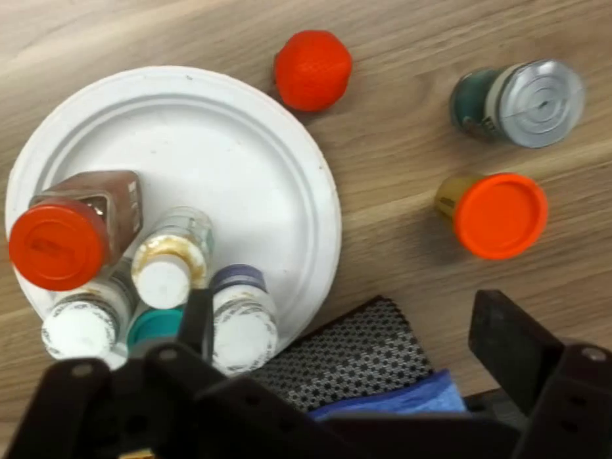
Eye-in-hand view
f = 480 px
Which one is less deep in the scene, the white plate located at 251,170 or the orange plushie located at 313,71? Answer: the orange plushie
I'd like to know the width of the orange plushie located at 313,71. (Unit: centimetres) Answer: 4.4 centimetres
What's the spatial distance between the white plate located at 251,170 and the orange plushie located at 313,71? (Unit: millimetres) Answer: 81 millimetres
